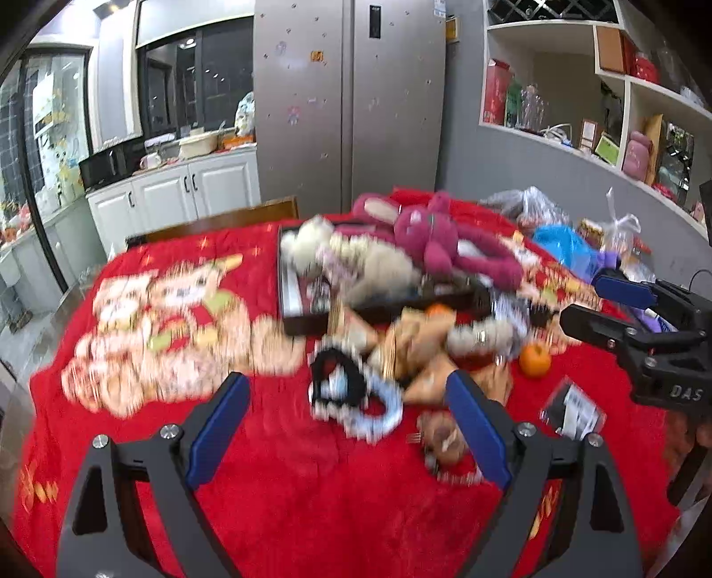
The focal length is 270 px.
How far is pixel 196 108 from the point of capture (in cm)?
144.9

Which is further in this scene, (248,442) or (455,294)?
(455,294)

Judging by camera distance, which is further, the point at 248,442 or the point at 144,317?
the point at 144,317

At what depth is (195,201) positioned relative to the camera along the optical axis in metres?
1.473

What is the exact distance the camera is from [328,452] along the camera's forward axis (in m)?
0.195

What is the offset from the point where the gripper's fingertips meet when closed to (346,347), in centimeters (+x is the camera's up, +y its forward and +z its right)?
(-0.8, 10.4, -0.2)

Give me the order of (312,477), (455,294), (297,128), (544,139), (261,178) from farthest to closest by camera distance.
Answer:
(261,178), (297,128), (544,139), (455,294), (312,477)

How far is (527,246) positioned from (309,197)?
1.055 m

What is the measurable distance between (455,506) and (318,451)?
12.0 cm

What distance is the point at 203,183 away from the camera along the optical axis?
4.658ft

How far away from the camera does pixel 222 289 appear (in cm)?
35.7

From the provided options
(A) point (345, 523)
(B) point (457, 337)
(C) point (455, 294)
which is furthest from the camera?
(C) point (455, 294)

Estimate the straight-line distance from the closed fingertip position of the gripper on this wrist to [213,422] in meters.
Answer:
0.071

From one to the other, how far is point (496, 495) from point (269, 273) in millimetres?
383

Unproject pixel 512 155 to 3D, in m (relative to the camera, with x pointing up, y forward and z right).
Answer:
(0.560, 0.824, 0.640)

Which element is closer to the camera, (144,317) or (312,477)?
(312,477)

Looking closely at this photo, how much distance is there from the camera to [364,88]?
0.963m

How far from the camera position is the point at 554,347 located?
10.81 inches

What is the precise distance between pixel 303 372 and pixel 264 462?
9.9 cm

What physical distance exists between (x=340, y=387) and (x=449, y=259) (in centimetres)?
20.3

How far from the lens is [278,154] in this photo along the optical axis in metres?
1.093

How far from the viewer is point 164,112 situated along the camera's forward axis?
1.377m

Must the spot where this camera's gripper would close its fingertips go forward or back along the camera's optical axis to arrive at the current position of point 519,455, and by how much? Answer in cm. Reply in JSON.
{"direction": "back", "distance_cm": 7.1}

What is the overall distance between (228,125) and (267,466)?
2022mm

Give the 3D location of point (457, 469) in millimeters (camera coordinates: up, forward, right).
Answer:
(-139, 177, 88)

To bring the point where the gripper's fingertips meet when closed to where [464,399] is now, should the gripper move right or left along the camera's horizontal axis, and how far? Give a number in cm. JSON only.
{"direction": "right", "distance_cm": 4.4}

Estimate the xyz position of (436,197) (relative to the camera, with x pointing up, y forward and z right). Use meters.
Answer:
(0.149, 0.372, 0.130)
